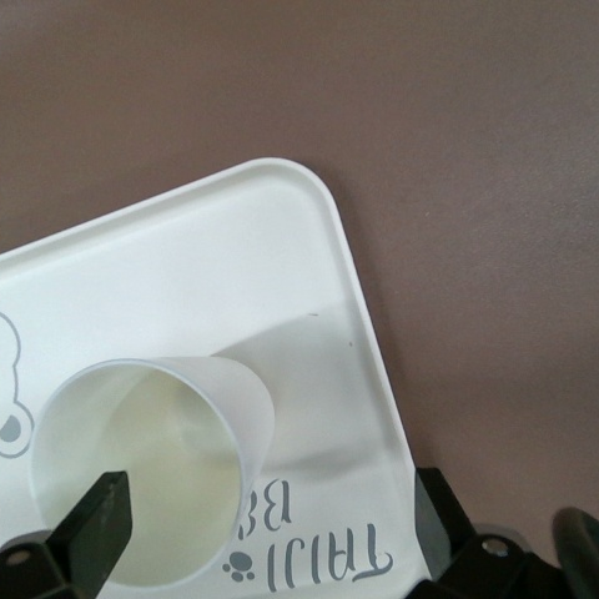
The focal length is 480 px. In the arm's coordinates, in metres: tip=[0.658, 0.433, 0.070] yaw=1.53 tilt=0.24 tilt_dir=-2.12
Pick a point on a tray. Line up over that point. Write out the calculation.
Tray: pixel (230, 265)
Going straight down, the gripper lands at: (309, 427)
Offset right in the picture ≈ -0.038 m
Offset up in the picture ≈ 0.079 m
Picture right, in the arm's axes = (cos(yaw), sin(yaw)) = (cos(1.53), sin(1.53)) = (0.041, 0.999)
Picture up, in the arm's axes = (-sin(yaw), cos(yaw)) = (-0.999, 0.041)
Move = offset right · picture right + offset up · picture up = -0.038 · (0.041, 0.999) + 0.079 · (-0.999, 0.041) = (-0.080, -0.035) m
Target = tip + move = (0.658, 0.433) + (-0.080, -0.035) = (0.578, 0.398) m
Length of the move = √((-0.080)² + (-0.035)²) = 0.087 m
Lined up before moving (within 0.02 m)? 0.087 ≥ 0.02, so no
